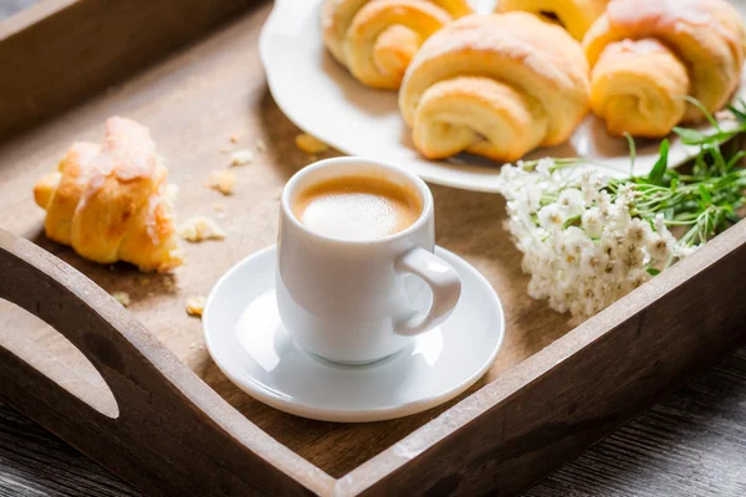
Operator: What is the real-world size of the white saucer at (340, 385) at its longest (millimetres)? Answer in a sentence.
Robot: The length of the white saucer at (340, 385) is about 113 mm.
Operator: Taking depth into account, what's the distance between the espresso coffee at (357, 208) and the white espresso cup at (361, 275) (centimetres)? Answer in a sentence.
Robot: The distance separating the espresso coffee at (357, 208) and the white espresso cup at (361, 275) is roughly 4.1 cm.
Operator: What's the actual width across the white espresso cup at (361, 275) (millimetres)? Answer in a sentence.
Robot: The white espresso cup at (361, 275) has a width of 62 mm.
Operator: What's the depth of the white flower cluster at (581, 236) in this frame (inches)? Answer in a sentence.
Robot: From where the picture was taken, the white flower cluster at (581, 236) is about 25.1 in away.
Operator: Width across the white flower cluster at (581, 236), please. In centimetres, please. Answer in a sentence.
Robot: A grasp on the white flower cluster at (581, 236) requires a jaw opening of about 7.4 cm.
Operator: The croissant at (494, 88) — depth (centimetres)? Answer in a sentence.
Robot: The range from the camera to the croissant at (494, 88) is 71.8 cm.
